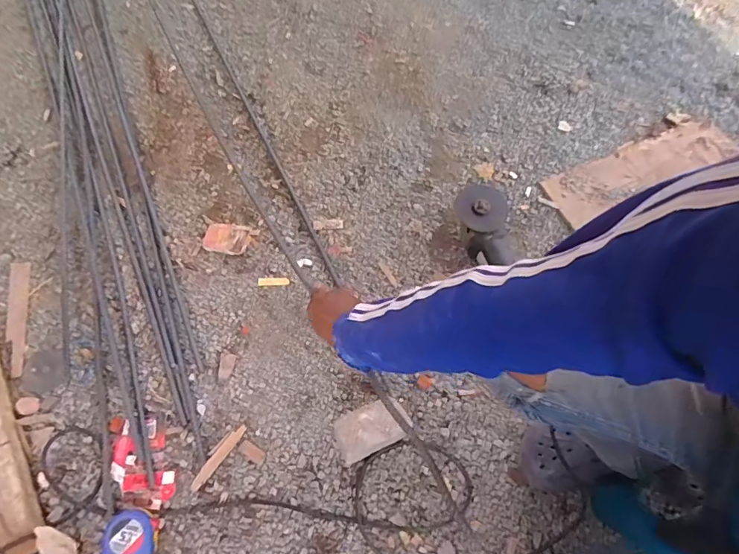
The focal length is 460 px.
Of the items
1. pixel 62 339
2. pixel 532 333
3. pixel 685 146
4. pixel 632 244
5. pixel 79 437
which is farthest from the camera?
pixel 685 146

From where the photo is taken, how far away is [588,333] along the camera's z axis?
0.269m

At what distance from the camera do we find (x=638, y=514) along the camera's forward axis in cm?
58.0

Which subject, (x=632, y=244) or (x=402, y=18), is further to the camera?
(x=402, y=18)

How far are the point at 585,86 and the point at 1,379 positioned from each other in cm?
138.0

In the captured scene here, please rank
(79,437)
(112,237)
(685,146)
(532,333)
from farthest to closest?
1. (685,146)
2. (112,237)
3. (79,437)
4. (532,333)

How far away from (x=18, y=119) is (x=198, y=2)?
52.9 centimetres

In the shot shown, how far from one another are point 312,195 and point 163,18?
0.666 metres

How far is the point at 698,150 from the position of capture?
1.028 m

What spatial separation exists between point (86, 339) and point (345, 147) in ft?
2.098

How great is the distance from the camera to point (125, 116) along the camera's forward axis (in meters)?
1.048

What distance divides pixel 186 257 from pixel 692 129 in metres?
1.180

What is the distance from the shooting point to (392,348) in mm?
491

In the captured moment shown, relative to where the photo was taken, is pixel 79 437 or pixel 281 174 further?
pixel 281 174

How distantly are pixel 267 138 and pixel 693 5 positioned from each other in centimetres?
135.7

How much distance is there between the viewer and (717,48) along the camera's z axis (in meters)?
1.314

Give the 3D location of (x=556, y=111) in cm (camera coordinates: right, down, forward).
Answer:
(45.4, -40.3, 111.7)

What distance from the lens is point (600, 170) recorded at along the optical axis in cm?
100.7

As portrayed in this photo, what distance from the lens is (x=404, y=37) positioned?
1195 millimetres

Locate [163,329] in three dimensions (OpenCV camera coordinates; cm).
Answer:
(-37.2, 9.5, 83.0)

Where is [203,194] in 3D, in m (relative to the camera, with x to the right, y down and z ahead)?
(-0.350, -0.173, 0.966)

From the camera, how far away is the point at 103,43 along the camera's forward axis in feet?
3.733

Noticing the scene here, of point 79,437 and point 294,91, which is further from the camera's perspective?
point 294,91
